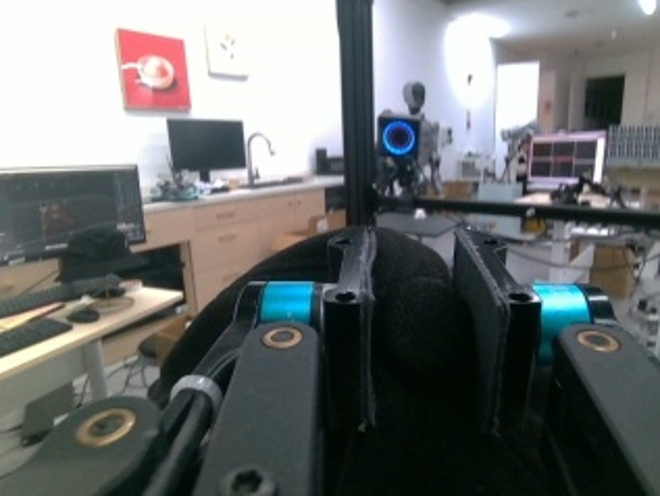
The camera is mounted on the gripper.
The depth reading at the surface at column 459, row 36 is 5.41 m.
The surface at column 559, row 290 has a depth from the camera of 0.08 m.
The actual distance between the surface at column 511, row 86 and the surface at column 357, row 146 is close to 4.78 m.
